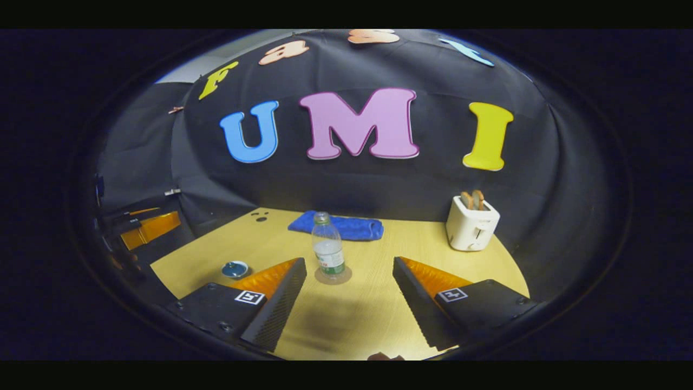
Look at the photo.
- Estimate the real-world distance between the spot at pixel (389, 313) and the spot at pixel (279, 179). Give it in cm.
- Just about 66 cm.
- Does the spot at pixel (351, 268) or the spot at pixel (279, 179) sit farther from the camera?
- The spot at pixel (279, 179) is deeper.
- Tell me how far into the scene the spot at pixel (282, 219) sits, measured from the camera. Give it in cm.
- Looks like 72 cm.
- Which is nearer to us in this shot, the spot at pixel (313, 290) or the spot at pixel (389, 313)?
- The spot at pixel (389, 313) is closer to the camera.
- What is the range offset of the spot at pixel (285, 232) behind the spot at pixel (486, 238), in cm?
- The spot at pixel (285, 232) is farther by 24 cm.
